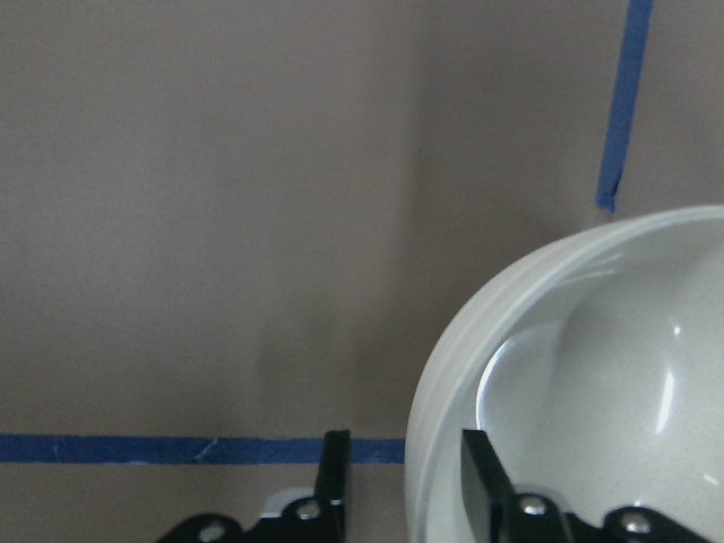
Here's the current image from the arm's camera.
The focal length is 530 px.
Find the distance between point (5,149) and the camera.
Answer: 17.4 centimetres
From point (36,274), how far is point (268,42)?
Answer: 11.3 centimetres
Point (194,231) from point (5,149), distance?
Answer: 6.5 centimetres
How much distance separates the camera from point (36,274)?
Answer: 18.2 centimetres
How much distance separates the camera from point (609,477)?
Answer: 20.1 centimetres
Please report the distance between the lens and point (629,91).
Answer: 20.6 centimetres
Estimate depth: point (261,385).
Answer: 20.1 centimetres
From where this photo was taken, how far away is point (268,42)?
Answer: 18.1 centimetres
